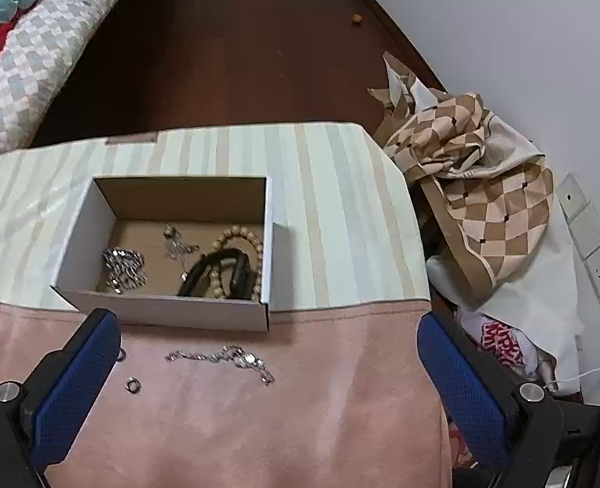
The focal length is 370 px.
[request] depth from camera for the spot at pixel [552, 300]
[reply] Maybe 60.0 cm.
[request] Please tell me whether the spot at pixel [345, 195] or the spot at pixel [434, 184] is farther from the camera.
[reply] Probably the spot at pixel [434, 184].
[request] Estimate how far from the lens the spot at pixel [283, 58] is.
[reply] 129.8 cm, roughly.
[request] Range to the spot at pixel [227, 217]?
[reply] Roughly 36.5 cm from the viewpoint.
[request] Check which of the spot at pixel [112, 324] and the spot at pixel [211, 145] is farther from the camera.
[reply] The spot at pixel [211, 145] lies farther out.
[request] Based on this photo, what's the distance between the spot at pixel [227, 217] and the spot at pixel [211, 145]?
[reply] ~11.8 cm
